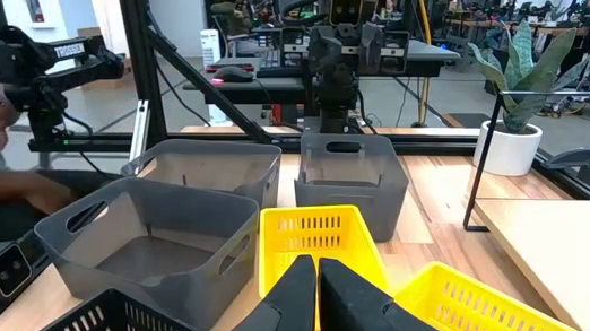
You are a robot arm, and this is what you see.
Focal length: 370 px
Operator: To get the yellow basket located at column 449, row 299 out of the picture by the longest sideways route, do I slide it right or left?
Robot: Left.
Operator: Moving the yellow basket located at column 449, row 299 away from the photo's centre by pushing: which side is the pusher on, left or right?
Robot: Left.
